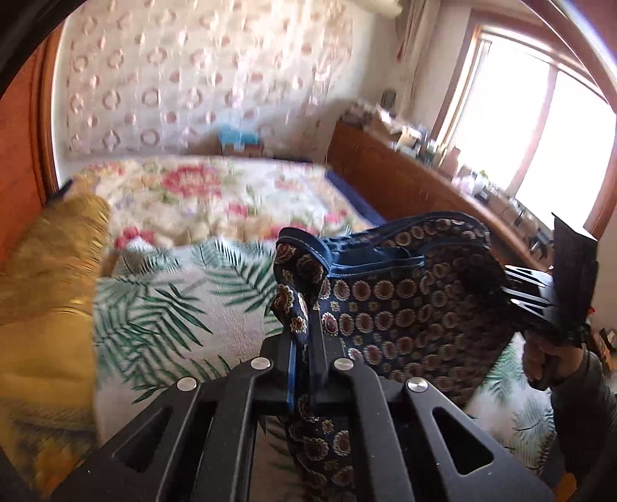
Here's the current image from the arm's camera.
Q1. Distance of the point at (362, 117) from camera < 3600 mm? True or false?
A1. True

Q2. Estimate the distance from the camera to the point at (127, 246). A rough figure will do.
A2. Close to 461 mm.

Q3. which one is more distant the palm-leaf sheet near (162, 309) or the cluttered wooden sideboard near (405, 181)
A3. The cluttered wooden sideboard, by depth.

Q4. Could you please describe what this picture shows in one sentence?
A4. A gripper faces a dark patterned garment held up over a bed in a bright bedroom, with another handheld gripper at the right and a cluttered wooden unit beneath a window.

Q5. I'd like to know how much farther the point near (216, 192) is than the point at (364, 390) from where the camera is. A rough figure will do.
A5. Something like 839 mm.

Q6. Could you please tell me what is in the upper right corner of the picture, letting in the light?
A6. It is a bright window with a wooden frame.

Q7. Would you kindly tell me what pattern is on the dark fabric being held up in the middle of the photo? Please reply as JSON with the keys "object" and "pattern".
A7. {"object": "dark fabric", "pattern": "repeated round medallions"}

